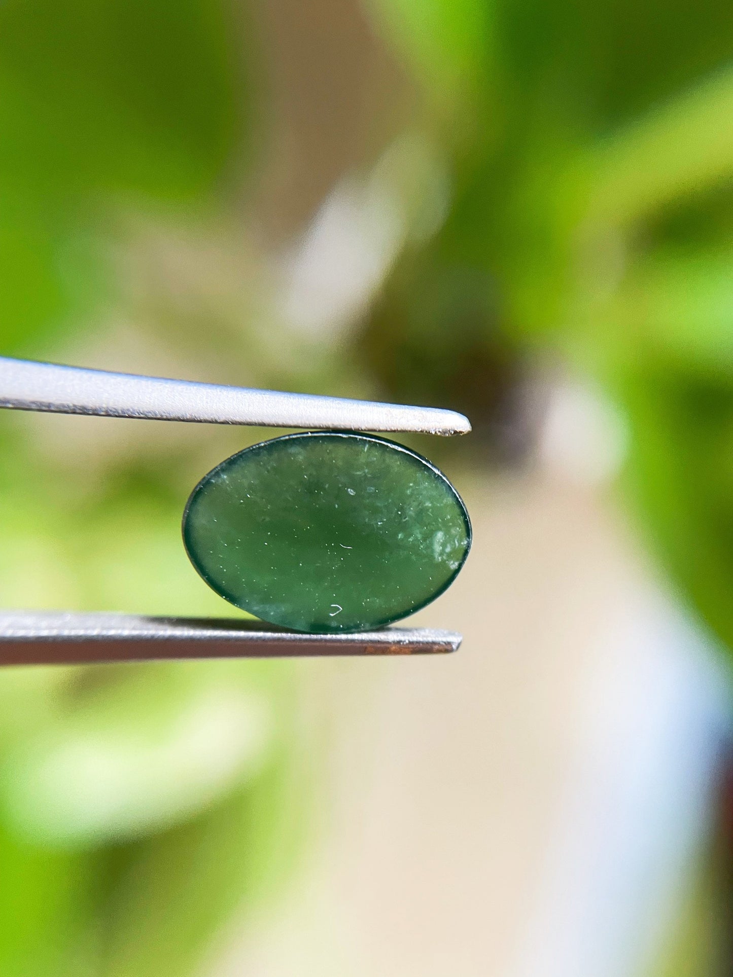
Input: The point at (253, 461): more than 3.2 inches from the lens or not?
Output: No.
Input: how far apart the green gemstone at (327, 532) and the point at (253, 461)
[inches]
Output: 0.2 inches.
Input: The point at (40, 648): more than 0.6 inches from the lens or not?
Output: Yes.
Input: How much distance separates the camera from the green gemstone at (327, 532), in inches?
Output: 1.4 inches.
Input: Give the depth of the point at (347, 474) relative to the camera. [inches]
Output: 1.3 inches.
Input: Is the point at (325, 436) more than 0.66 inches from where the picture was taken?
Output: Yes.
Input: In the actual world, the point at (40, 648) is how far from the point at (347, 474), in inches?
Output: 0.6 inches.
